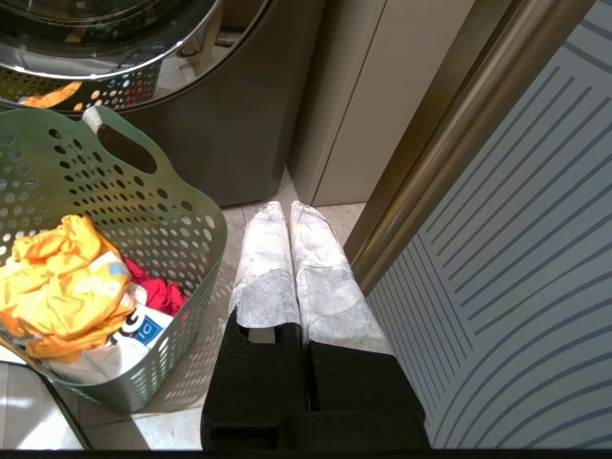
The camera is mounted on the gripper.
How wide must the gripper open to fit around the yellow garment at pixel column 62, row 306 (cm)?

19.9 cm.

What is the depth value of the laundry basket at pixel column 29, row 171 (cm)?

64.6 cm.

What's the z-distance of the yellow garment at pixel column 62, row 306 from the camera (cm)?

62.0 cm.

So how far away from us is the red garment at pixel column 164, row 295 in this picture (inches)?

26.8 in.

